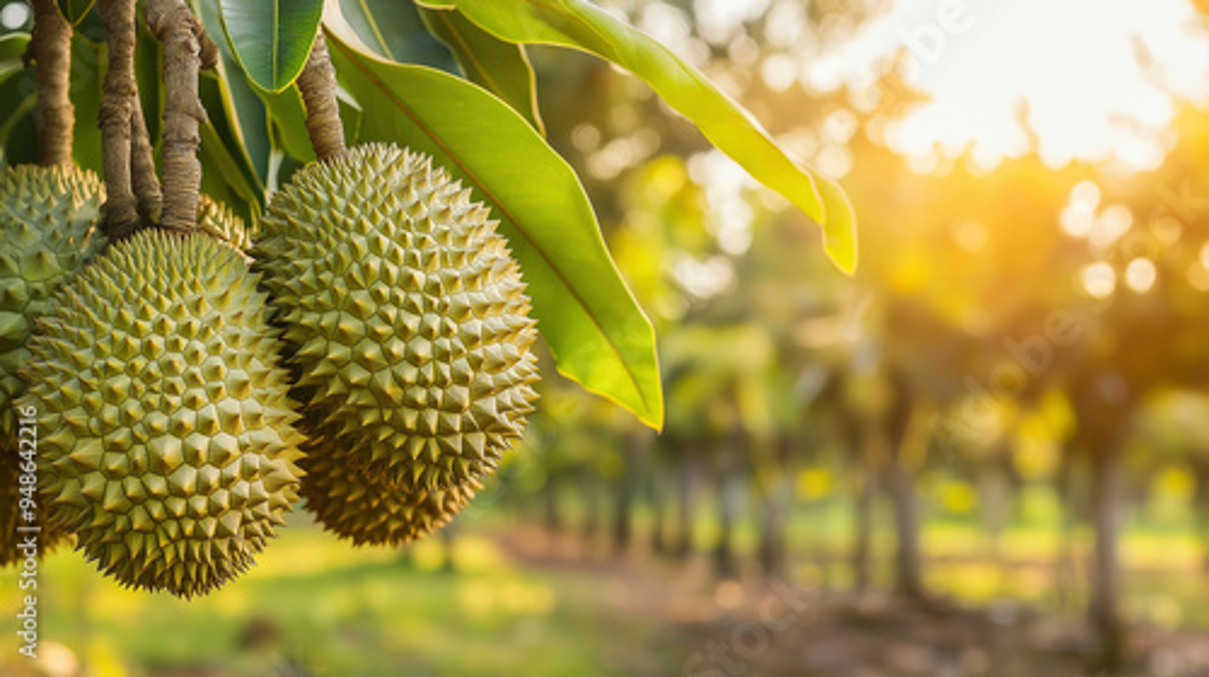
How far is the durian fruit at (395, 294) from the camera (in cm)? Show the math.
Edge pixels: (397, 144), (397, 485)
Actual size ≈ 28.7 cm
Apparent size = 485 − 144 = 341 px
Focal length ≈ 1130 px
Depth = focal length × actual size / apparent size = 1130 × 28.7 / 341 = 95.1 cm
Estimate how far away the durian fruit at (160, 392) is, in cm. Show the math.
Edge pixels: (158, 229), (158, 592)
Actual size ≈ 28.1 cm
Apparent size = 592 − 229 = 363 px
Depth = focal length × actual size / apparent size = 1130 × 28.1 / 363 = 87.5 cm
